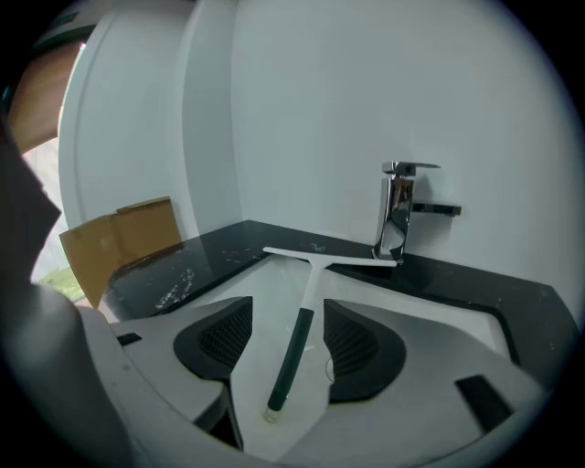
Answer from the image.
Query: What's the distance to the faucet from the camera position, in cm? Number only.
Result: 17.5
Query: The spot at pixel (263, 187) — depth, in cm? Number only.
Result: 42.7
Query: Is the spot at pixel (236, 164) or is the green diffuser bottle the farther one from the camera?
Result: no green diffuser bottle in this image
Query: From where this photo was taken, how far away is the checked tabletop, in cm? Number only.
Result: checked tabletop not found
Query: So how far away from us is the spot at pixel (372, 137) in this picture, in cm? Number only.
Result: 20.5
